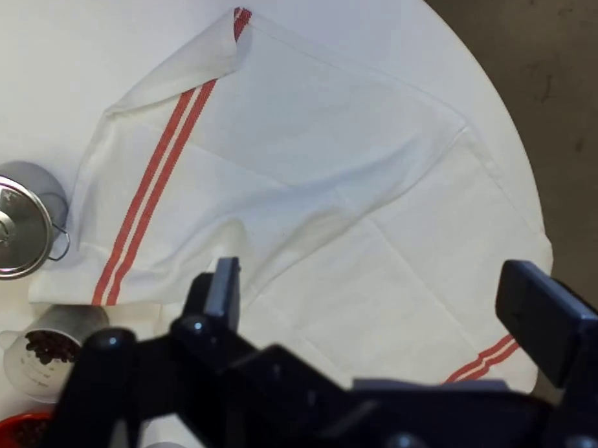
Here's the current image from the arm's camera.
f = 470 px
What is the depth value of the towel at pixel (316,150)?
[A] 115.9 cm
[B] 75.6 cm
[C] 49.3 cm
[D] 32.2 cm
C
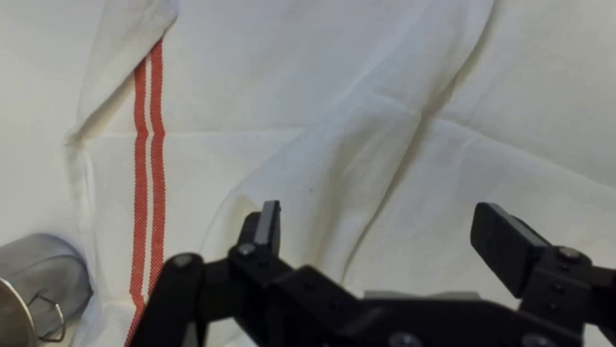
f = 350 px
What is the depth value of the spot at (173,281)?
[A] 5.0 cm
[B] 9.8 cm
B
